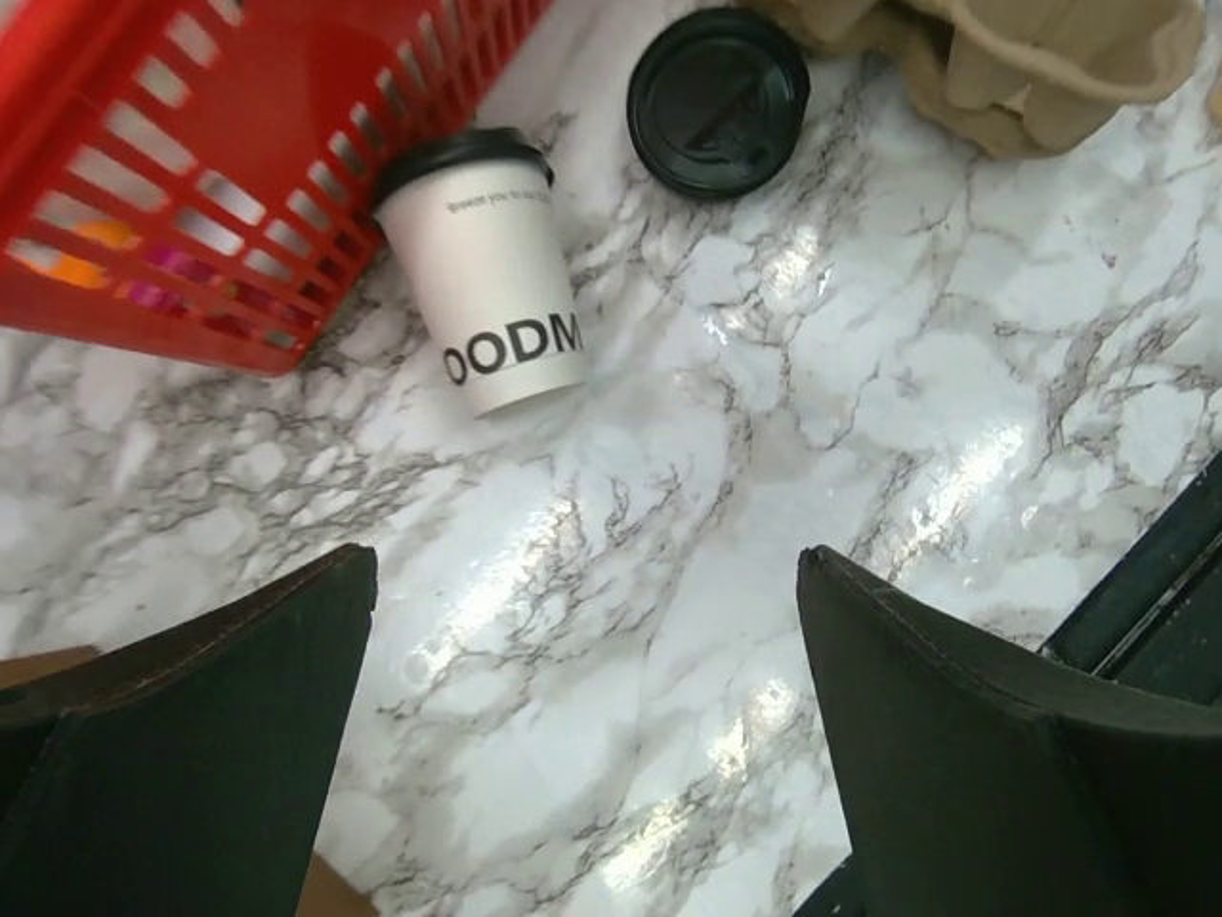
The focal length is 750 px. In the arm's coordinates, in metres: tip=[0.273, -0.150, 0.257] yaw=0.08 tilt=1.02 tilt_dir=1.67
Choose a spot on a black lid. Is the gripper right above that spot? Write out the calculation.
Black lid: at (718, 90)
Going straight down, the gripper lands at: (620, 569)
Gap right in the picture ≈ 0.053 m
Gap up in the picture ≈ 0.249 m
Picture right, in the arm's axes = (cos(yaw), sin(yaw)) = (cos(0.08), sin(0.08)) = (0.997, 0.080)
Picture up, in the arm's axes = (-sin(yaw), cos(yaw)) = (-0.080, 0.997)
Move = gap right * picture right + gap up * picture up = 0.053 * (0.997, 0.080) + 0.249 * (-0.080, 0.997) = (0.033, 0.252) m
Goal = tip + move = (0.273, -0.150) + (0.033, 0.252) = (0.306, 0.102) m
Distance to move = sqrt(0.033^2 + 0.252^2) = 0.254 m
Lined up (within 0.02 m)? 0.254 >= 0.02, so no
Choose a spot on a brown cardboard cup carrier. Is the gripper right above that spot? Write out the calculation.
Brown cardboard cup carrier: at (1024, 77)
Going straight down, the gripper lands at: (620, 569)
Gap right in the picture ≈ 0.169 m
Gap up in the picture ≈ 0.198 m
Picture right, in the arm's axes = (cos(yaw), sin(yaw)) = (cos(0.08), sin(0.08)) = (0.997, 0.080)
Picture up, in the arm's axes = (-sin(yaw), cos(yaw)) = (-0.080, 0.997)
Move = gap right * picture right + gap up * picture up = 0.169 * (0.997, 0.080) + 0.198 * (-0.080, 0.997) = (0.153, 0.211) m
Goal = tip + move = (0.273, -0.150) + (0.153, 0.211) = (0.426, 0.061) m
Distance to move = sqrt(0.153^2 + 0.211^2) = 0.261 m
Lined up (within 0.02 m)? 0.261 >= 0.02, so no
